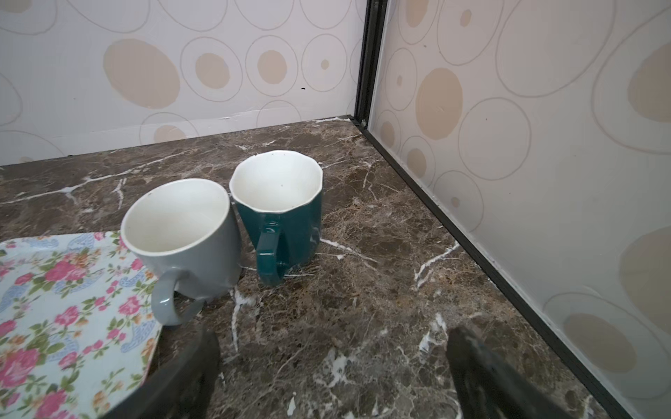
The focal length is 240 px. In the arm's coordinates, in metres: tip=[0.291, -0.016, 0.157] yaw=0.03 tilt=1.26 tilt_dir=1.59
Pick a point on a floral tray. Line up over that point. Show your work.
Floral tray: at (80, 329)
Spot straight below the gripper: (329, 404)
Error right in the picture ≈ -0.237 m
Error up in the picture ≈ 0.052 m
Picture right, in the arm's axes = (cos(yaw), sin(yaw)) = (cos(0.03), sin(0.03)) = (1.000, 0.030)
Picture up, in the arm's axes = (-sin(yaw), cos(yaw)) = (-0.030, 1.000)
Move = error right × picture right + error up × picture up = -0.237 × (1.000, 0.030) + 0.052 × (-0.030, 1.000) = (-0.239, 0.045) m
Goal = tip + move = (0.291, -0.016) + (-0.239, 0.045) = (0.052, 0.029) m
Distance to move = √((-0.239)² + 0.045²) = 0.243 m
Already lined up (within 0.02 m)? 0.243 ≥ 0.02, so no
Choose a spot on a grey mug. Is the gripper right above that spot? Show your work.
Grey mug: at (180, 232)
Spot straight below the gripper: (329, 404)
Error right in the picture ≈ -0.147 m
Error up in the picture ≈ 0.116 m
Picture right, in the arm's axes = (cos(yaw), sin(yaw)) = (cos(0.03), sin(0.03)) = (1.000, 0.030)
Picture up, in the arm's axes = (-sin(yaw), cos(yaw)) = (-0.030, 1.000)
Move = error right × picture right + error up × picture up = -0.147 × (1.000, 0.030) + 0.116 × (-0.030, 1.000) = (-0.150, 0.112) m
Goal = tip + move = (0.291, -0.016) + (-0.150, 0.112) = (0.141, 0.096) m
Distance to move = √((-0.150)² + 0.112²) = 0.187 m
Lined up (within 0.02 m)? 0.187 ≥ 0.02, so no
